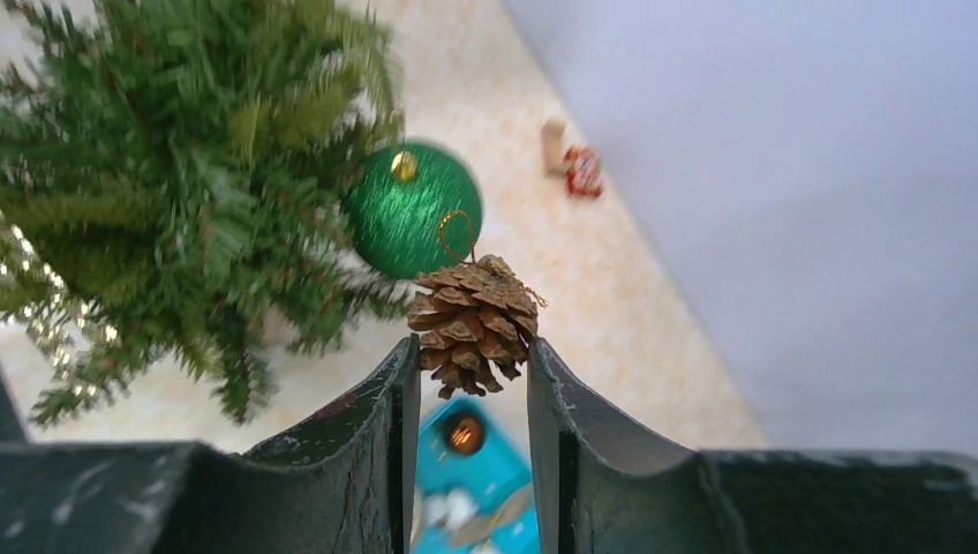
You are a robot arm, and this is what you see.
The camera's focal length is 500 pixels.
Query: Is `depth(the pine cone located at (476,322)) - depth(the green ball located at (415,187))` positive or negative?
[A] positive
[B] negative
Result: B
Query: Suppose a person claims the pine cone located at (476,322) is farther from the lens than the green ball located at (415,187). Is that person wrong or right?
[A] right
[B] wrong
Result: B
